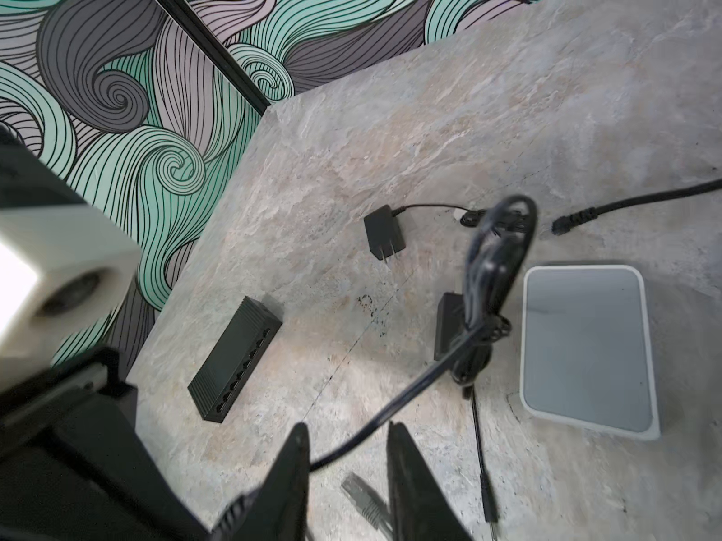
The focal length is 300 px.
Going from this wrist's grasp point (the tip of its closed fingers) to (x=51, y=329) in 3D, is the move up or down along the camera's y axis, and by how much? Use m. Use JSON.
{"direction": "up", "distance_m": 0.034}

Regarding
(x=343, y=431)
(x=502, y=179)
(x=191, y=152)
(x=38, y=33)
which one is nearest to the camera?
(x=343, y=431)

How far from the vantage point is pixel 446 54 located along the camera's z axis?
1.515ft

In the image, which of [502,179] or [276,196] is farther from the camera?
[276,196]

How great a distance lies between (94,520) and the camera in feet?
0.295

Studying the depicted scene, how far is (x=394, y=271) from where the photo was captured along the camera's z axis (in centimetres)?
34.5

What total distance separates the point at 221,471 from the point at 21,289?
37.4 cm

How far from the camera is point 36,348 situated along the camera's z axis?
0.079 metres

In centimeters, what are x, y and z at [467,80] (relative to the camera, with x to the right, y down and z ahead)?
(14.3, -24.1, 41.5)

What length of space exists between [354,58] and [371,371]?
0.566 m

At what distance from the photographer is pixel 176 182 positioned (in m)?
0.650

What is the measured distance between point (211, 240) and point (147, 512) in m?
0.580

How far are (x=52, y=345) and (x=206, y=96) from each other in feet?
2.515

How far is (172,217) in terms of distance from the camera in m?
0.650

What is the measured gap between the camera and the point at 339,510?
0.881 feet

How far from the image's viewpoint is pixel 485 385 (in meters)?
0.252

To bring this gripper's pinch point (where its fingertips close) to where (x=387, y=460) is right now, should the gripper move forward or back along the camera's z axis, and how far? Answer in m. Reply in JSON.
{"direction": "back", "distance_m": 0.018}

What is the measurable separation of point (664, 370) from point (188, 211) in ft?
2.548

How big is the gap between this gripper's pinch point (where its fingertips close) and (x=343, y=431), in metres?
0.224

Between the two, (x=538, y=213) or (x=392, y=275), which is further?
(x=392, y=275)

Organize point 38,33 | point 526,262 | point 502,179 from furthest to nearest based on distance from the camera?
point 38,33
point 502,179
point 526,262

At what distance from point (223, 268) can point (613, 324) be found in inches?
21.08

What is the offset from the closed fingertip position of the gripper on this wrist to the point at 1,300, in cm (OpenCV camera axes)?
(-7.5, -4.3, -3.0)

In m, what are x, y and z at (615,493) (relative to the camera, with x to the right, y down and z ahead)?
(0.153, 0.127, 0.193)

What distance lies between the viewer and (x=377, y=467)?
268mm

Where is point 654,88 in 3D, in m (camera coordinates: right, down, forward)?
(0.264, -0.155, 0.283)
